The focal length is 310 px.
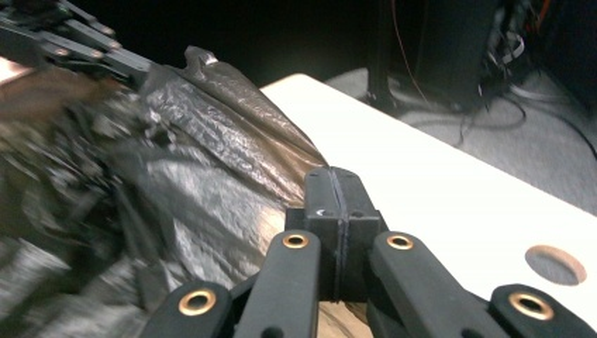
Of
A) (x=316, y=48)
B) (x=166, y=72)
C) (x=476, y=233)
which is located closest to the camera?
(x=166, y=72)

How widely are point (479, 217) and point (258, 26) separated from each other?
110.4cm

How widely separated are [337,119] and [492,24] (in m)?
1.16

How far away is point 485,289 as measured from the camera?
0.943 ft

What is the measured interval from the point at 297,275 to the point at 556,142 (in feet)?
5.76

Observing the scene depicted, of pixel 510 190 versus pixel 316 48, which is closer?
pixel 510 190

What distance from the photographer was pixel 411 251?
0.219 feet

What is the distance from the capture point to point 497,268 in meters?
0.30

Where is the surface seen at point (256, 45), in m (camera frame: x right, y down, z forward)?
(-0.165, -0.496, 1.231)

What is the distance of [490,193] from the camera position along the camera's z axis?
0.37 metres

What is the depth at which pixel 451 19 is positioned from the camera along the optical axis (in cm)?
130.6

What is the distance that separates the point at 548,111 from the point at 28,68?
197.8cm

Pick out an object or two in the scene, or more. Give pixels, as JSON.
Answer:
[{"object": "bag", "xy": [175, 175]}]

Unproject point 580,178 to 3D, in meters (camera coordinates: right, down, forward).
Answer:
(1.120, 0.037, 1.204)

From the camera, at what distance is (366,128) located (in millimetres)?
501

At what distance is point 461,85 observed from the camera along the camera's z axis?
146.7cm

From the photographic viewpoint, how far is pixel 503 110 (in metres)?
1.59

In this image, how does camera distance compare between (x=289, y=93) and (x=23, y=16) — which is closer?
(x=23, y=16)
